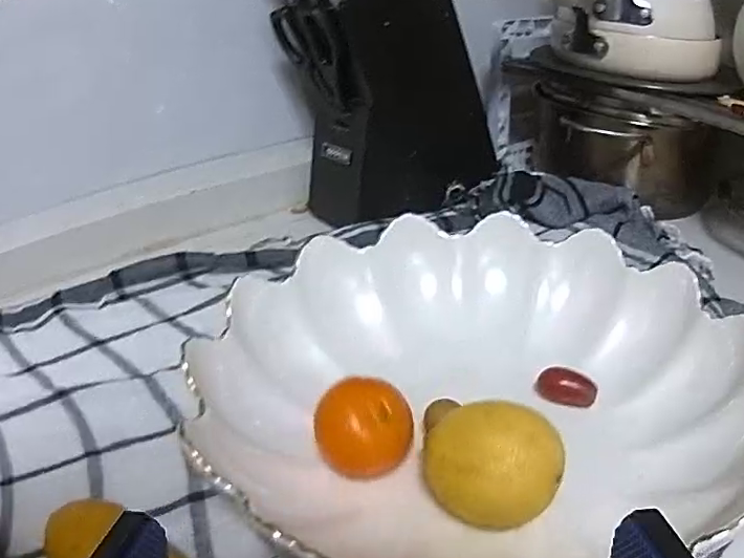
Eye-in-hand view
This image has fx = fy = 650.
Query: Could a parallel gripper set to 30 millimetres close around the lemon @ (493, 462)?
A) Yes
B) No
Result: B
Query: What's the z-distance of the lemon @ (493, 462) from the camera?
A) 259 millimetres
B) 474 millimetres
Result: A
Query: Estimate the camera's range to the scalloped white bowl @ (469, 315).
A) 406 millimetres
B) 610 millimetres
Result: A
